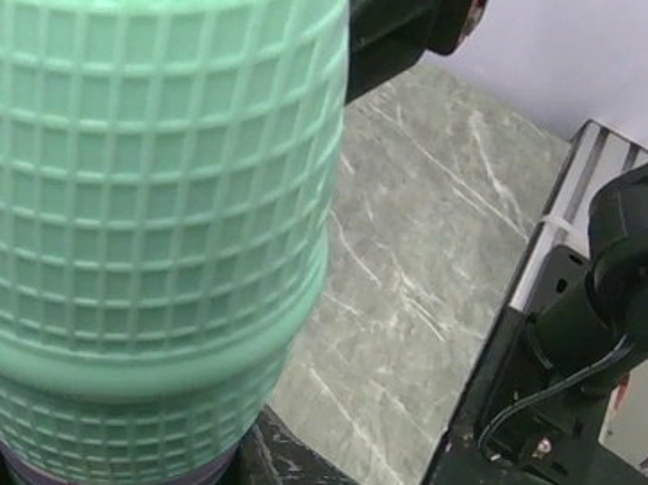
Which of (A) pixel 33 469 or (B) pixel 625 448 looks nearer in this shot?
(A) pixel 33 469

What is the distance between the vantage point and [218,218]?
62mm

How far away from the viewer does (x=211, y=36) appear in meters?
0.054

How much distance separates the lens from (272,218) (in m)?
0.067

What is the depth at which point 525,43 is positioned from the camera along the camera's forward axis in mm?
750

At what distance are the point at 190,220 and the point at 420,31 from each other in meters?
0.231

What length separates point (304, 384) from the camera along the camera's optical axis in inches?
18.28

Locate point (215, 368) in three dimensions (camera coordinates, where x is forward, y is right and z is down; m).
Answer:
(0.072, -0.010, 0.012)

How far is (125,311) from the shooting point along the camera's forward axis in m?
0.064

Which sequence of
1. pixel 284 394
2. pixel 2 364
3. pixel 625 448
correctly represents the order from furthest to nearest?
1. pixel 625 448
2. pixel 284 394
3. pixel 2 364

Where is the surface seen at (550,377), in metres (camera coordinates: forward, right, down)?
(0.530, 0.142, 0.088)

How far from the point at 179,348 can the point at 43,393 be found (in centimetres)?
1.5

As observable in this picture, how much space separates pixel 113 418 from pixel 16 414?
1.1 cm

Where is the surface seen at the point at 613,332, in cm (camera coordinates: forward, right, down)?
(48.6, 16.4, 5.4)

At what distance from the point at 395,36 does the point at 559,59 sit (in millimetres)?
515

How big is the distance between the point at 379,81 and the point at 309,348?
234mm

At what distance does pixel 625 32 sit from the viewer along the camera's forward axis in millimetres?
719

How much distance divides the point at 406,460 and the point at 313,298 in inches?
15.71

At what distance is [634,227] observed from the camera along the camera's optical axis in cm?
45.4

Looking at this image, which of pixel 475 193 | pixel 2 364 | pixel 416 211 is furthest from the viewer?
pixel 475 193

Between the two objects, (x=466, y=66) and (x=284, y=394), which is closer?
(x=284, y=394)

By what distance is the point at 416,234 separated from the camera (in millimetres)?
586
